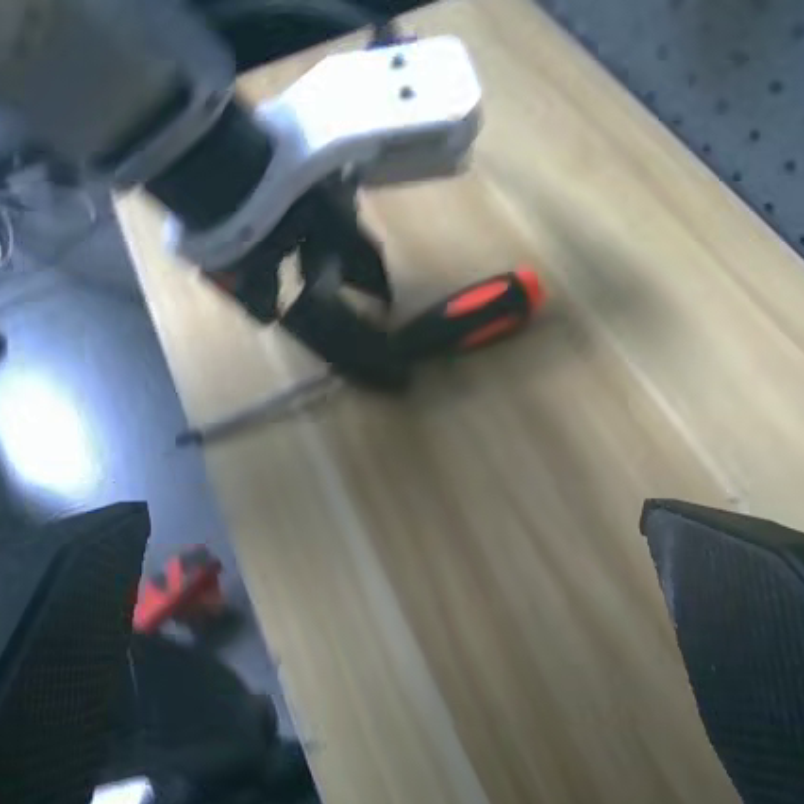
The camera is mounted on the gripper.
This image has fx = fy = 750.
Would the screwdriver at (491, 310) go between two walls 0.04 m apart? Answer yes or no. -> yes
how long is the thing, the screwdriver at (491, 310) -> Best guess, 0.071 m.
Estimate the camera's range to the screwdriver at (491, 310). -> I'd estimate 0.329 m.
